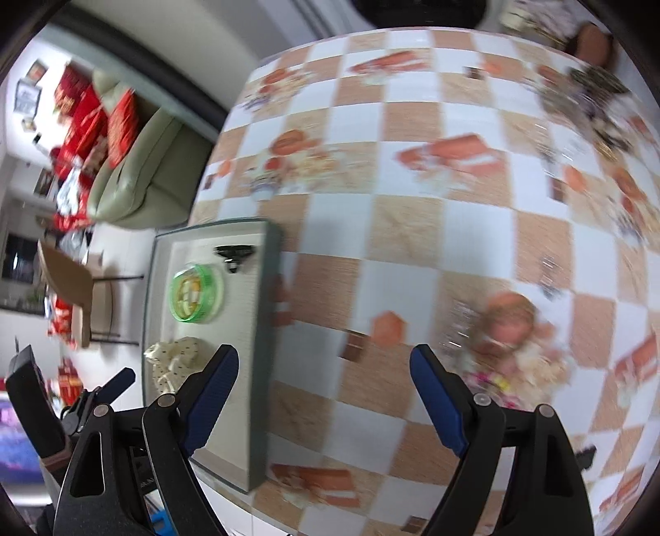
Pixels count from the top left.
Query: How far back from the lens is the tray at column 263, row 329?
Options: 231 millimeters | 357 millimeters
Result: 231 millimeters
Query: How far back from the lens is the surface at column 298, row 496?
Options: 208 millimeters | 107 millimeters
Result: 208 millimeters
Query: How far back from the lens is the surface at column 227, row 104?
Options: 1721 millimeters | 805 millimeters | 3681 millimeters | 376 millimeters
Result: 805 millimeters
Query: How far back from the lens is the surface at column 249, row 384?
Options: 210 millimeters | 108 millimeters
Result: 210 millimeters
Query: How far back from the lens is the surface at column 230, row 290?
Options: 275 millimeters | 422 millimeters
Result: 275 millimeters
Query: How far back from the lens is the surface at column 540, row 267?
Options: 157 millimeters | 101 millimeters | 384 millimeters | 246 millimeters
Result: 157 millimeters
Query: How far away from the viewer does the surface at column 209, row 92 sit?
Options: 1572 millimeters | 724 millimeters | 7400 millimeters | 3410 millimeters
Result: 724 millimeters
